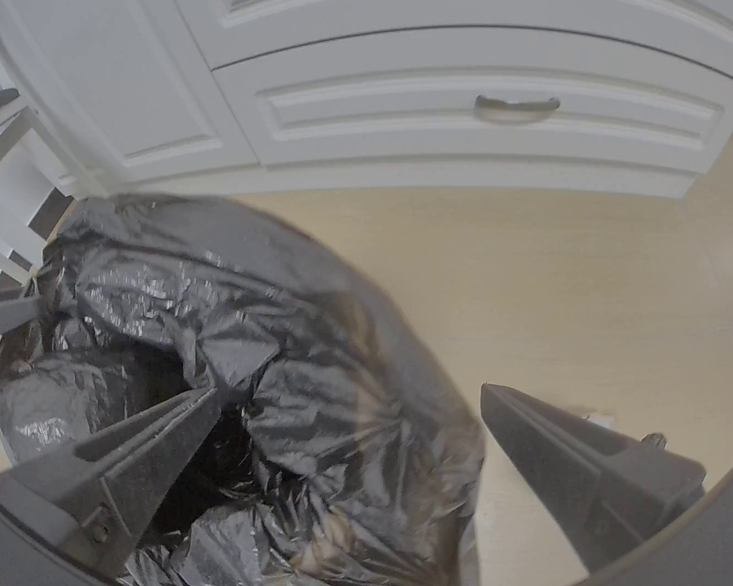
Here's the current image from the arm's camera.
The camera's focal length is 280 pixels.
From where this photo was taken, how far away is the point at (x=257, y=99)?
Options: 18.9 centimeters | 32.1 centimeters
32.1 centimeters
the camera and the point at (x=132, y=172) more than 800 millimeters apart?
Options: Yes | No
No
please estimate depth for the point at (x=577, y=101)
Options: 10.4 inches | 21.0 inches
10.4 inches
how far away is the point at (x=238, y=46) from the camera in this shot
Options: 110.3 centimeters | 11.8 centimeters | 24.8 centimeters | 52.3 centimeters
24.8 centimeters
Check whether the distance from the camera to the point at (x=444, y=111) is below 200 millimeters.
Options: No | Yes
No
